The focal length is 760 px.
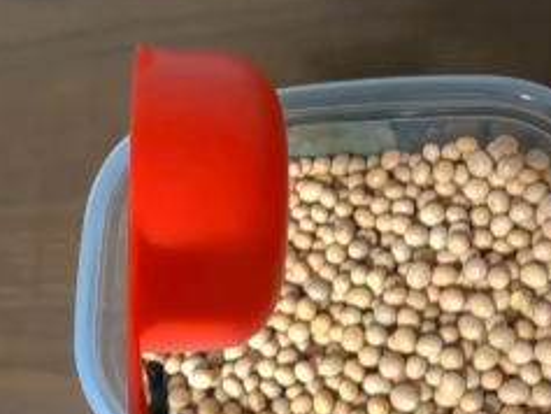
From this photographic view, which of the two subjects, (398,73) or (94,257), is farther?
(398,73)

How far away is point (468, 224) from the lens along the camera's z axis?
23.7 cm

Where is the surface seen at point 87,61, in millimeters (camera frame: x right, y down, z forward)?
(-89, -69, 349)

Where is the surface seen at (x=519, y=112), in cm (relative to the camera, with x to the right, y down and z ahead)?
(6.5, -2.6, 22.4)

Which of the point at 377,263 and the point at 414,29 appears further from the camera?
the point at 414,29

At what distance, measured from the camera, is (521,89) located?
0.723 ft

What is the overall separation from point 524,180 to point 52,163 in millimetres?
205

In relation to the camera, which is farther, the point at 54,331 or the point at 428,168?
the point at 54,331

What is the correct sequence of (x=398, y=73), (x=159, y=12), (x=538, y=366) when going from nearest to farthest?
(x=538, y=366) < (x=398, y=73) < (x=159, y=12)

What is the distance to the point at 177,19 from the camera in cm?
34.1

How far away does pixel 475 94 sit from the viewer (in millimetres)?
227

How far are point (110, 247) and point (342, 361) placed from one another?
0.273 ft

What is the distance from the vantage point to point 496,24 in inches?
11.88

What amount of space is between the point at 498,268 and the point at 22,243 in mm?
209

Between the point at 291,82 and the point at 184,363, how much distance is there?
0.131m

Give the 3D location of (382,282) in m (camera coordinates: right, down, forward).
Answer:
(0.031, 0.023, 0.236)

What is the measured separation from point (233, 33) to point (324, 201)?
11.3 cm

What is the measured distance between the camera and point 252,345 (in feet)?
0.793

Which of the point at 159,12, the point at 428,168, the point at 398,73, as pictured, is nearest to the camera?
the point at 428,168

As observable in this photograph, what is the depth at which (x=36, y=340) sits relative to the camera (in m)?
0.324

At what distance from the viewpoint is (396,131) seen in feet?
0.796

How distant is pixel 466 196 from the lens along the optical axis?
24.0cm

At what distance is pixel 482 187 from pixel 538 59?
0.080 m
